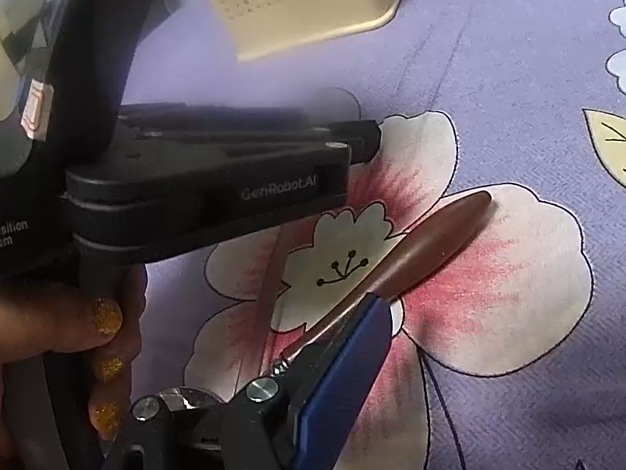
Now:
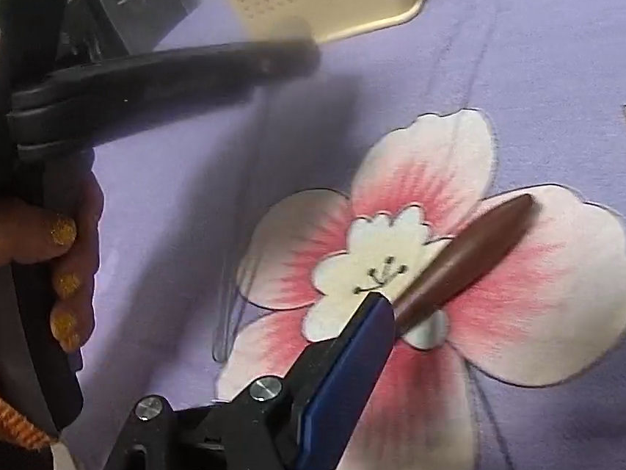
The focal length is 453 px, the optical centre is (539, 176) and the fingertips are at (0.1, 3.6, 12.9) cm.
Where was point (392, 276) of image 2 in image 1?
[353, 269]
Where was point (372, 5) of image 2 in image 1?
[346, 10]
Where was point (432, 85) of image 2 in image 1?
[401, 88]
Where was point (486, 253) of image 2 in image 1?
[443, 248]
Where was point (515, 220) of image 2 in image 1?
[472, 217]
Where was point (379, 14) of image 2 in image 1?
[353, 19]
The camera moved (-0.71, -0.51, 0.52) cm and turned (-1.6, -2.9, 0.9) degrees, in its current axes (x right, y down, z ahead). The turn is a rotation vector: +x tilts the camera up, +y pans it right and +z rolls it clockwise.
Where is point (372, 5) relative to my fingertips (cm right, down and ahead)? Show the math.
In image 1: (346, 10)
Lens distortion: too large to triangulate
Estimated depth: about 26.4 cm
Right of the camera: about -10.9 cm
Down from the camera: about -11.1 cm
Offset = (right, down, depth) - fingertips = (-10.9, -11.1, 26.4) - (0.1, 3.6, 12.9) = (-11.0, -14.7, 13.5) cm
Between the fingers? no
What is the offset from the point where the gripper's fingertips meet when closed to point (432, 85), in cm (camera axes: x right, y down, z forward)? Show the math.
In image 1: (401, 88)
Lens distortion: small
Without the rotation = (401, 88) rotated by (1.6, 2.9, -0.9) degrees = (424, 78)
Parallax in x = 424 - 432 = -8 px, too small to triangulate
Estimated depth: about 22.2 cm
Right of the camera: about -5.4 cm
Down from the camera: about -4.6 cm
Offset = (right, down, depth) - fingertips = (-5.4, -4.6, 22.2) - (0.1, 3.6, 12.9) = (-5.5, -8.2, 9.3) cm
Between the fingers? no
